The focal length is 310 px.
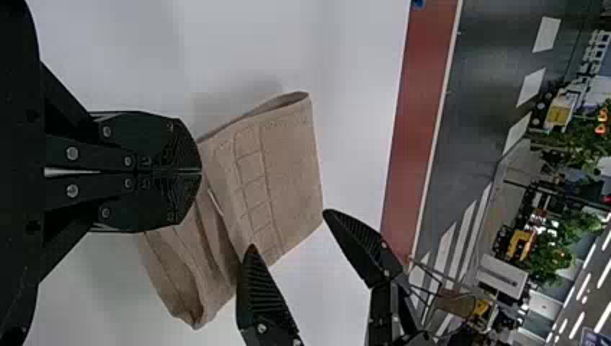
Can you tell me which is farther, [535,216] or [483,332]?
[535,216]

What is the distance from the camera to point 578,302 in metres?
8.631

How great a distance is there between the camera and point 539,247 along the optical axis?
8.495 m

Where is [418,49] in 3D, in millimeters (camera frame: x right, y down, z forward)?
(838, -905, 2303)

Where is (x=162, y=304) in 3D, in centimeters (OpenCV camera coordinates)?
(-15.7, 14.6, 33.8)

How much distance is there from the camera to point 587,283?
340.10 inches

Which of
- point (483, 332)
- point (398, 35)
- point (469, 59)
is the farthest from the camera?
point (483, 332)

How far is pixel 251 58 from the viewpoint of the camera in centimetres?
31.9

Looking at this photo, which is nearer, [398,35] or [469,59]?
[398,35]

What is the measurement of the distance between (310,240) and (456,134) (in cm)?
352.9

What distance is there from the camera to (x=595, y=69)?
9587 millimetres

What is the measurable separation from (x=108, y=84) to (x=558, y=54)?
9600mm

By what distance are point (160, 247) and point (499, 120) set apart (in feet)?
18.584

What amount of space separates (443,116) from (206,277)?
319.2 cm

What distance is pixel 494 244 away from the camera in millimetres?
7836

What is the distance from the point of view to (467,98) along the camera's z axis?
347.9cm

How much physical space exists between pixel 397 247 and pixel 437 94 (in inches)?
61.02

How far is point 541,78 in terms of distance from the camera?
258.06 inches

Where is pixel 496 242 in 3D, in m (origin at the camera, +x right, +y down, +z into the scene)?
(4.815, 1.800, 7.817)

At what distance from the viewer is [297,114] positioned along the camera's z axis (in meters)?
0.336

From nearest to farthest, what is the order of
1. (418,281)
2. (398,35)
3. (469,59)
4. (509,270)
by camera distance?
1. (398,35)
2. (469,59)
3. (418,281)
4. (509,270)

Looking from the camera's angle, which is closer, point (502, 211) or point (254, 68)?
point (254, 68)

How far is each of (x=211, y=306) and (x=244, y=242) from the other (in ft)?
0.229
